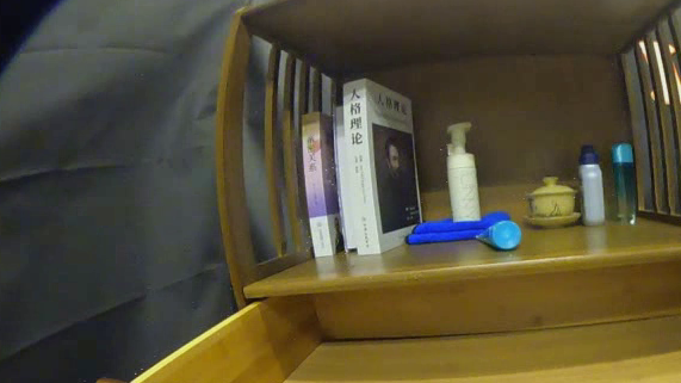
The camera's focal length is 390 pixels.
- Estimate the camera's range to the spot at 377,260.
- 43.2 cm
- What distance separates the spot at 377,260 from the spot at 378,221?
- 7.6 cm
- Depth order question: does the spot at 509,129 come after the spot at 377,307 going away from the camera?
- Yes
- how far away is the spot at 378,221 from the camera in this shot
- 49.4 cm
